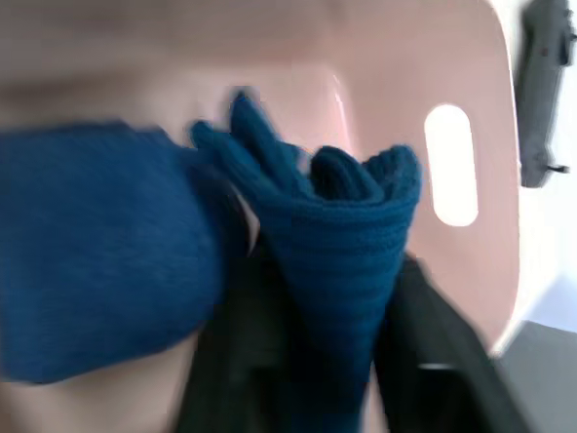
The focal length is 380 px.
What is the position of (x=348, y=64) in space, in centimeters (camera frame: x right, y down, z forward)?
(3.2, -8.2, 20.4)

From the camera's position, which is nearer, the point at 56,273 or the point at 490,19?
the point at 56,273

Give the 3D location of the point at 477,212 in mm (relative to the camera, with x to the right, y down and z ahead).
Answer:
(107, -2, 214)

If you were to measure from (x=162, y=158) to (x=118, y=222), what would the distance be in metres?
0.020

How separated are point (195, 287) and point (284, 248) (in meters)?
0.041

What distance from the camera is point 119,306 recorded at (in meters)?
0.093

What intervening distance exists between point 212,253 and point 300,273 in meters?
0.041

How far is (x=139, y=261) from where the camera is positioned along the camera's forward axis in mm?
93

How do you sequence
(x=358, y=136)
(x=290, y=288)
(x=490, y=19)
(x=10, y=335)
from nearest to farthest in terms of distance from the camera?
1. (x=290, y=288)
2. (x=10, y=335)
3. (x=490, y=19)
4. (x=358, y=136)

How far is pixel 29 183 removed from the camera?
8.9cm

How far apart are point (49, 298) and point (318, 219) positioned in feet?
0.237

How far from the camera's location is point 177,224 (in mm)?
96

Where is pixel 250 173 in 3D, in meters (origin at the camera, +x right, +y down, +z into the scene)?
(-0.007, -0.008, 0.072)

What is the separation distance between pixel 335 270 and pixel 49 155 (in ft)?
0.250

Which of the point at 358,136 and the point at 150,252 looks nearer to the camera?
the point at 150,252

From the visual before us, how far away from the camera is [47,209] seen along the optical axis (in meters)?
0.089

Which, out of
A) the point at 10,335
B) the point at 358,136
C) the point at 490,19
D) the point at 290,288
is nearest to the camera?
the point at 290,288

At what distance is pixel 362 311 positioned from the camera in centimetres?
6.1

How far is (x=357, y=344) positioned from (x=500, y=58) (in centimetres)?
17.0

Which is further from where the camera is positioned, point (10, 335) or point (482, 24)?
point (482, 24)

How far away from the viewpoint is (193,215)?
3.83 inches

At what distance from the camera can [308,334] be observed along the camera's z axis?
0.064m

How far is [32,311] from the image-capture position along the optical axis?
0.294 feet
